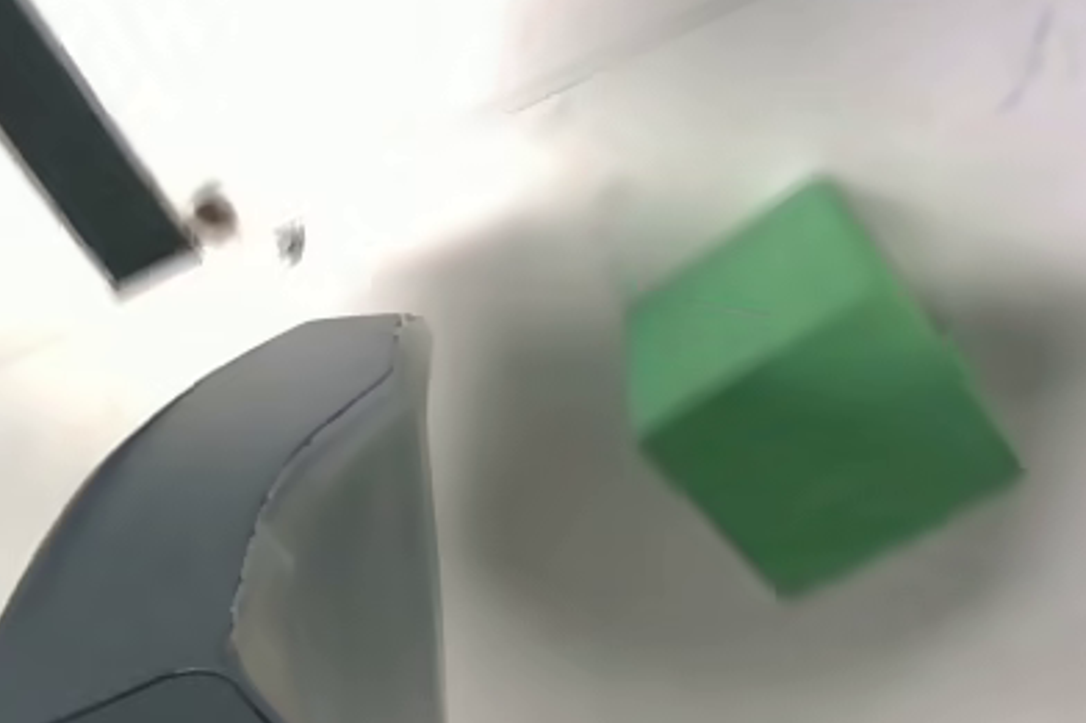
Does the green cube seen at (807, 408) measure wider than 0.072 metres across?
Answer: No
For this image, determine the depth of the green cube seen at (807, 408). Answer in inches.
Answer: 6
